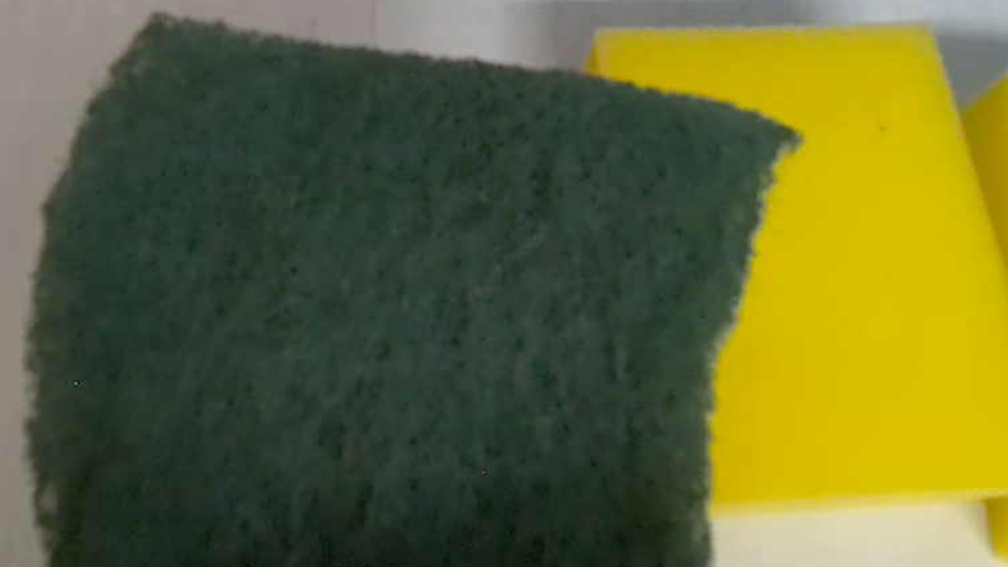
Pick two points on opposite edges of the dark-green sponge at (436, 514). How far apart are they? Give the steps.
Actual size ≈ 6.3 cm
Edge pixels: (33, 493), (710, 529)
Size in pixels = √((710 − 33)² + (529 − 493)²) = 678 px
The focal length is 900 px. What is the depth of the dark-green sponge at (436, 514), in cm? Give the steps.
Distance from the camera = focal length × actual size / size in pixels = 900 × 6.3 / 678 = 8.4 cm
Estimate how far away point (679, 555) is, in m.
0.085
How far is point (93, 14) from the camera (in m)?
0.205
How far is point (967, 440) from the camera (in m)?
0.152
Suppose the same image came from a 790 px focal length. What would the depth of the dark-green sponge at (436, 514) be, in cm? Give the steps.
Distance from the camera = focal length × actual size / size in pixels = 790 × 6.3 / 678 = 7.3 cm
